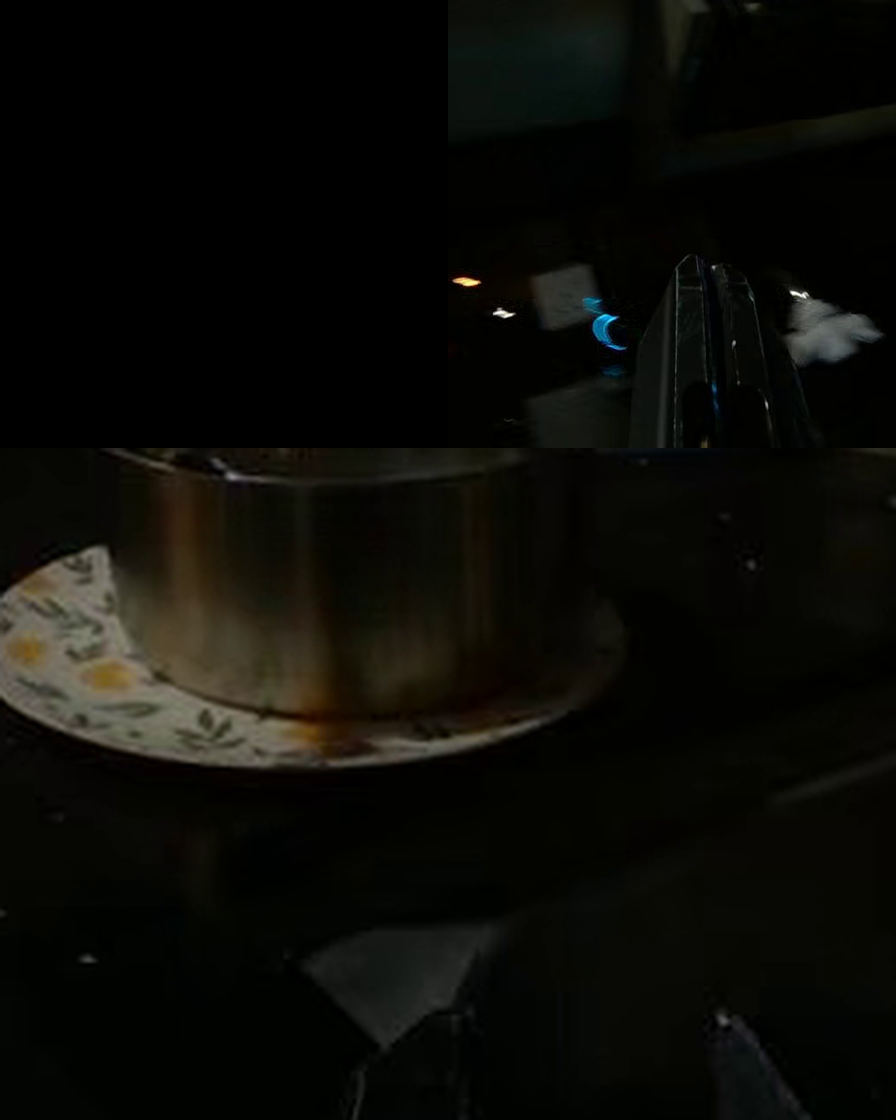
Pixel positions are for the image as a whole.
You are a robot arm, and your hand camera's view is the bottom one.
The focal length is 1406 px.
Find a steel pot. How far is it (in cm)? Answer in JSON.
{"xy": [344, 516], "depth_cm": 35.8}
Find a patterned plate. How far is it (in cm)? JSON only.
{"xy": [96, 674], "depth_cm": 41.8}
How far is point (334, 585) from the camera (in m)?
0.368
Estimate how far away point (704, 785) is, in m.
0.428
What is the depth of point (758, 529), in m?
0.564
